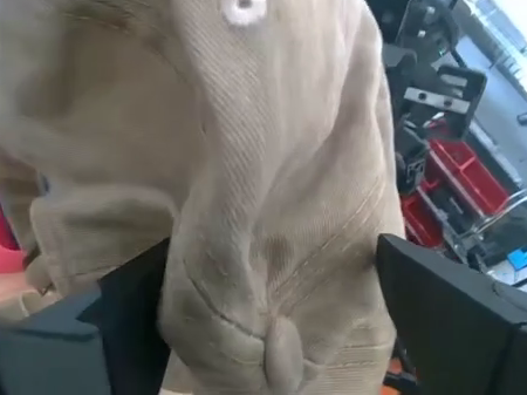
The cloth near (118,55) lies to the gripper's left.
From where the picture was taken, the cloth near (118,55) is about 92 mm away.
